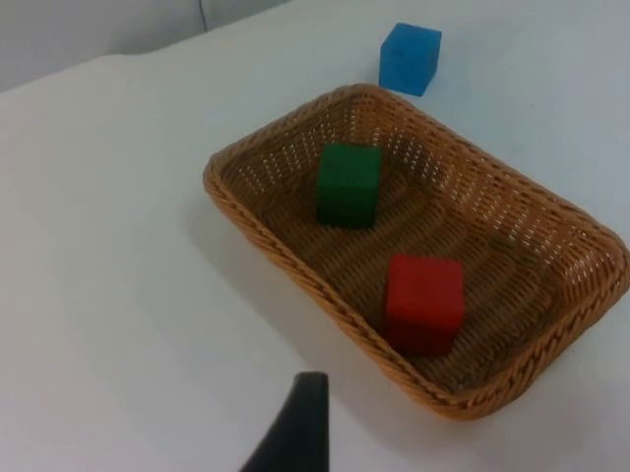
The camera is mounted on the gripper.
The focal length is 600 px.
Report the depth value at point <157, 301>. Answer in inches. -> 19.0 inches.
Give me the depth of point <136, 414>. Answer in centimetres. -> 42.2 centimetres.
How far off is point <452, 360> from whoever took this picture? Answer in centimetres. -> 43.1 centimetres.
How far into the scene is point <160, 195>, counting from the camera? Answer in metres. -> 0.562 metres.
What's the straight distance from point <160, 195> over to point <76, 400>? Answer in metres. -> 0.206 metres.
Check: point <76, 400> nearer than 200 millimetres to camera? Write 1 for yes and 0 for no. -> 0
